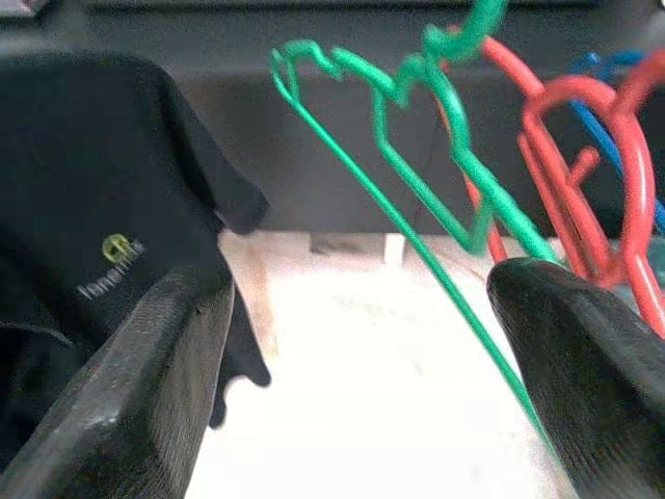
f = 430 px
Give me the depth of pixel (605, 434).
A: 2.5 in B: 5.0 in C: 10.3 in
A
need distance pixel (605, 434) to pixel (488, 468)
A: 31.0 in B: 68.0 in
A
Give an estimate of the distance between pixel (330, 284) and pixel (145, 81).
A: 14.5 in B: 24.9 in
B
